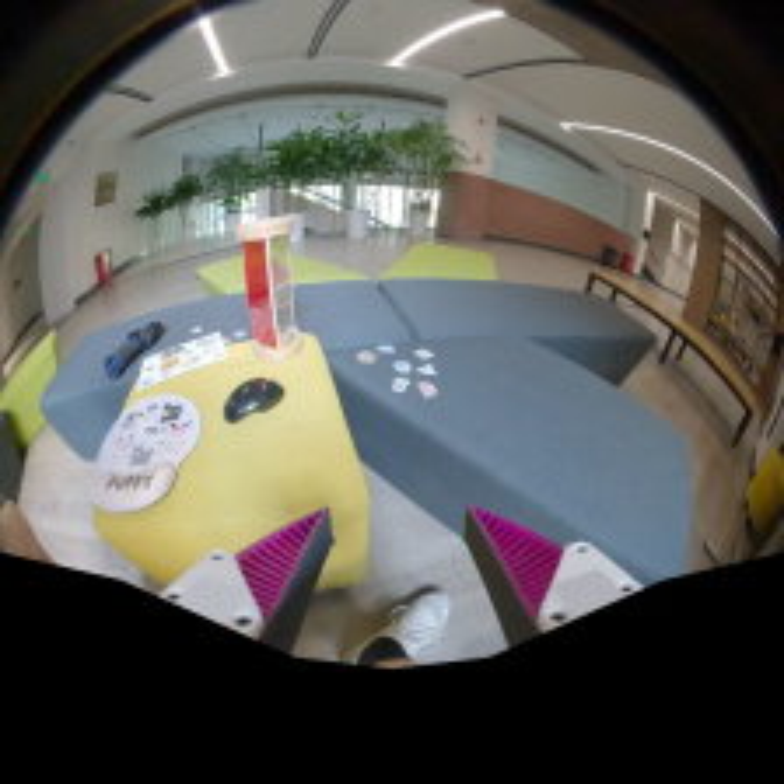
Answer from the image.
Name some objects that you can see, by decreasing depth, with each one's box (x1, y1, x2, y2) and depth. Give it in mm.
1. green potted plant: [206, 147, 259, 234], 4313 mm
2. green potted plant: [168, 175, 203, 242], 4021 mm
3. green potted plant: [388, 119, 466, 238], 3353 mm
4. green potted plant: [329, 112, 396, 238], 3176 mm
5. green potted plant: [262, 130, 336, 242], 2876 mm
6. green ottoman: [378, 242, 497, 280], 1404 mm
7. green ottoman: [200, 256, 368, 298], 1120 mm
8. blue upholstered bench: [382, 280, 654, 385], 910 mm
9. sticker sheet: [136, 332, 228, 388], 552 mm
10. blue upholstered bench: [329, 336, 693, 584], 502 mm
11. white shoe: [343, 592, 452, 665], 484 mm
12. black computer mouse: [224, 378, 284, 424], 432 mm

